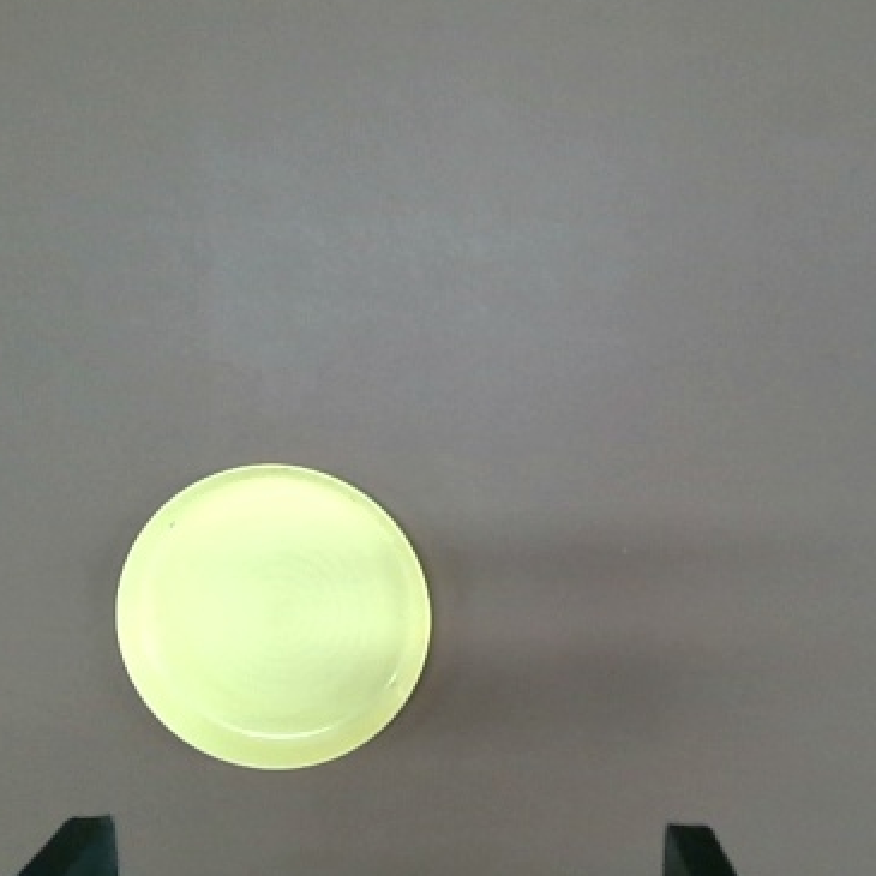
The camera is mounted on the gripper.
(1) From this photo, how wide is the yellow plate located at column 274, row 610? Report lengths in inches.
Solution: approximately 7.4 in
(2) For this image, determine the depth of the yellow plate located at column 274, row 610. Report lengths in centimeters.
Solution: approximately 56.4 cm
